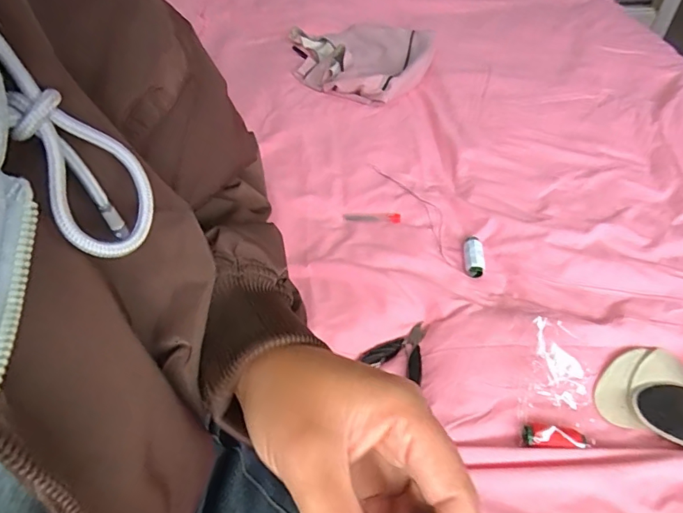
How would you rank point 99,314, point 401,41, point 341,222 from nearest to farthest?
point 99,314
point 341,222
point 401,41

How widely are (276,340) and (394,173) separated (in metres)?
0.575

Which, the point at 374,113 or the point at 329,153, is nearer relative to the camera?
the point at 329,153

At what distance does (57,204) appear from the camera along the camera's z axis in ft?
0.493

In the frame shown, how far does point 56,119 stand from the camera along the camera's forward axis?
15.2 cm

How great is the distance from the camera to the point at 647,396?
1.525ft

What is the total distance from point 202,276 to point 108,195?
0.177 ft

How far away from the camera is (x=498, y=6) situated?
119.1 cm

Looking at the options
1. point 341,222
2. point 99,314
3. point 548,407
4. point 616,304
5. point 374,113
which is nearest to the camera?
point 99,314

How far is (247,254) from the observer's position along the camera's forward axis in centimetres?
25.9

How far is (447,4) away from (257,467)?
3.997 ft

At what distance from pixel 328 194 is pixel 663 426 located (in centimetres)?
49.3

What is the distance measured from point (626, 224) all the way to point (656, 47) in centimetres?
62.8

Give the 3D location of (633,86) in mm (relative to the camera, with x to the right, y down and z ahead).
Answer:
(562, -328, 895)

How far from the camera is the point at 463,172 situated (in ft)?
2.459

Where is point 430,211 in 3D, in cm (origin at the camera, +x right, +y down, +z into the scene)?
(13.2, -6.7, 69.0)

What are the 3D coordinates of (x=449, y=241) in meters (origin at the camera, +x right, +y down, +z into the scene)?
(0.154, -0.021, 0.661)

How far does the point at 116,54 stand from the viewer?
178mm

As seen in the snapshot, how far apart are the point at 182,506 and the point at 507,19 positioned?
126.3 cm

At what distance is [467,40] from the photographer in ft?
3.532

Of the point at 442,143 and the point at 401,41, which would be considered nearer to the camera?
the point at 442,143

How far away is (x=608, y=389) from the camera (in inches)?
19.13

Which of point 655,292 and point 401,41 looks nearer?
point 655,292
